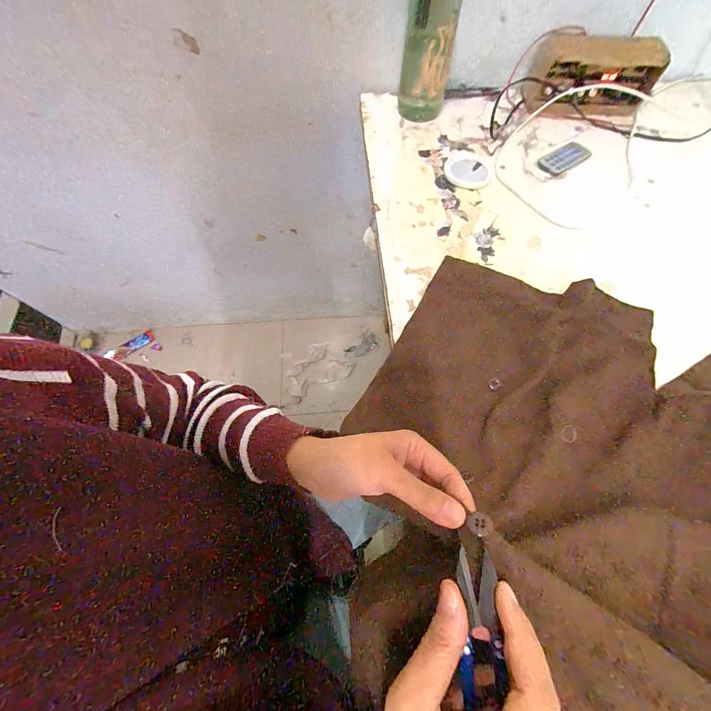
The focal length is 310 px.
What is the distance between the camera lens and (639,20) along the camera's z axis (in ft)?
1.646

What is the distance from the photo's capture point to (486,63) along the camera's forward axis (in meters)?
0.559

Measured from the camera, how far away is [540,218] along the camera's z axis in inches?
17.19

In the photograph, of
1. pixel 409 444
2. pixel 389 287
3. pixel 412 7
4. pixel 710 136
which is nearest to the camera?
pixel 409 444

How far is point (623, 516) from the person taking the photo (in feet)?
0.809

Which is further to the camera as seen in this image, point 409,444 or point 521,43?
point 521,43

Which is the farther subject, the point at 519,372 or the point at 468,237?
the point at 468,237

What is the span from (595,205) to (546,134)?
6.66 inches

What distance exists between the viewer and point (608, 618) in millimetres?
205

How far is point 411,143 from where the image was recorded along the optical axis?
50.7 centimetres

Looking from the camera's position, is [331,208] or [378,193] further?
[331,208]

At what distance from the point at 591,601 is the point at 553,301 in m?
0.286

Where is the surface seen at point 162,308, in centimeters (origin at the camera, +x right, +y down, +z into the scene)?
(-68.2, -16.5, 108.6)

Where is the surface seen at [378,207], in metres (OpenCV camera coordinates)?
(0.034, -0.216, 0.450)

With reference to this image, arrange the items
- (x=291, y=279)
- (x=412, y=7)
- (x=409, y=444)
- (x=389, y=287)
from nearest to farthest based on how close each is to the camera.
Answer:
1. (x=409, y=444)
2. (x=389, y=287)
3. (x=412, y=7)
4. (x=291, y=279)

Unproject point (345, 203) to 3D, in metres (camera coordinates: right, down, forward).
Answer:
(-0.027, -0.404, 0.816)

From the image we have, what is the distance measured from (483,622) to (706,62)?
3.256 ft

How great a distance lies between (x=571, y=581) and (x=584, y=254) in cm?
37.8

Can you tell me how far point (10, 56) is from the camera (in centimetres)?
41.7

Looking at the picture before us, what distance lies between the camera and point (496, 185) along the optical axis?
1.531 ft

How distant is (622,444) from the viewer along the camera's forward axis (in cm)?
28.7

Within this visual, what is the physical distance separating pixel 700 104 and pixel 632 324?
0.531 metres
